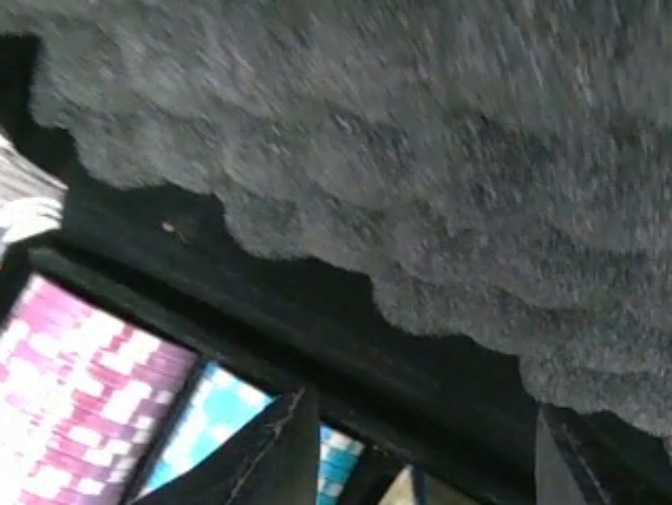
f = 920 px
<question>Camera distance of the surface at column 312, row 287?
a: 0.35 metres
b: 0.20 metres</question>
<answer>b</answer>
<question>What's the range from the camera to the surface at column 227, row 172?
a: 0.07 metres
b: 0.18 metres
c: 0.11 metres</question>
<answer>b</answer>
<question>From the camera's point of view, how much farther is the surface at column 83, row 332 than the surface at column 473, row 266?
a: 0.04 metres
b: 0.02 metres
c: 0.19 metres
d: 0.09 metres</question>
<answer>a</answer>
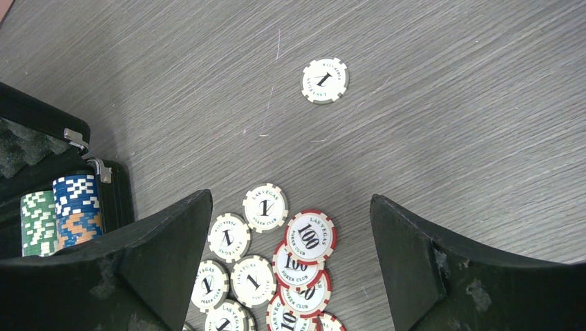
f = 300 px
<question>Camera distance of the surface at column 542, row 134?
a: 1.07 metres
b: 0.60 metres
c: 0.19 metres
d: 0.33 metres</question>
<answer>c</answer>
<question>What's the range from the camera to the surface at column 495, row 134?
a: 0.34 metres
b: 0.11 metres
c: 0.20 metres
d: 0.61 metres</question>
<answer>c</answer>
